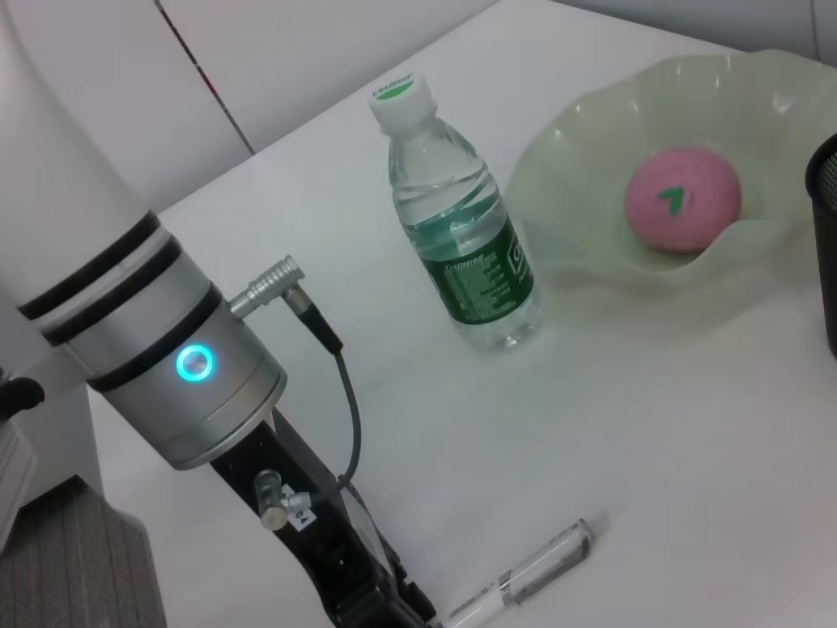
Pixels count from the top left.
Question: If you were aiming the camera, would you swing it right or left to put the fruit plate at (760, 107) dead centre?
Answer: right

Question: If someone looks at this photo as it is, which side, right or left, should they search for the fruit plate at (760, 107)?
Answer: right

